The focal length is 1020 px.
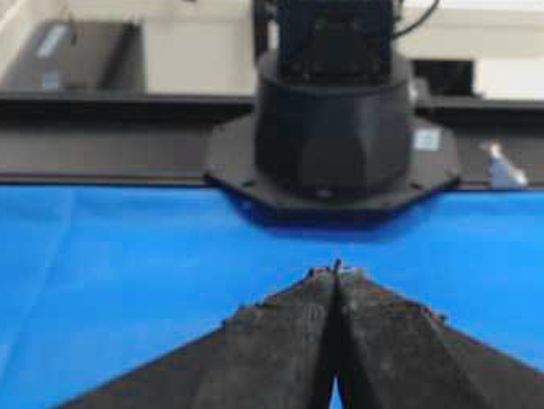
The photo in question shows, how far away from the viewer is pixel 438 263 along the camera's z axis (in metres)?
0.729

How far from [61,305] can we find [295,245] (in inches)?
6.87

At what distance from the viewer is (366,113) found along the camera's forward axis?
2.559 feet

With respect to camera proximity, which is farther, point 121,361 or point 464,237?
point 464,237

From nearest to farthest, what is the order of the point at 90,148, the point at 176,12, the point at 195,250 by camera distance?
1. the point at 195,250
2. the point at 90,148
3. the point at 176,12

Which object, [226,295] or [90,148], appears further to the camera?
[90,148]

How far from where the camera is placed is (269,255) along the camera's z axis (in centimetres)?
74.4

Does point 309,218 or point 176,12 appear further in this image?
point 176,12

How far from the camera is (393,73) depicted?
0.810 metres

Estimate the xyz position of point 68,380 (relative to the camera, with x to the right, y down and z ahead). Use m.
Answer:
(-0.123, 0.107, 0.621)

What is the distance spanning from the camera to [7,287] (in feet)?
2.348

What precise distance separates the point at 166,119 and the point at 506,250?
36.7 cm

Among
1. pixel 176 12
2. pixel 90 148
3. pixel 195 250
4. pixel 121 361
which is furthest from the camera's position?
pixel 176 12

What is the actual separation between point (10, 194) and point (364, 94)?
0.969 ft

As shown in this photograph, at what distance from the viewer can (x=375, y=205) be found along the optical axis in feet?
2.550

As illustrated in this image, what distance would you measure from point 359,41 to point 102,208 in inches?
9.40

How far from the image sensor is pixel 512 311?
2.212 feet

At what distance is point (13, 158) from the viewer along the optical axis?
0.896 m

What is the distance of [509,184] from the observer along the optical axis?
2.683 ft

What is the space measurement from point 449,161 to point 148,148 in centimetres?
26.4

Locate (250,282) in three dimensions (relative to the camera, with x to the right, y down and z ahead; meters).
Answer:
(-0.015, 0.054, 0.713)

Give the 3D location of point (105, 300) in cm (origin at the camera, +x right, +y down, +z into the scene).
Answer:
(-11.3, 6.5, 69.8)

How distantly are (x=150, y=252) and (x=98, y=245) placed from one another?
4.0 centimetres
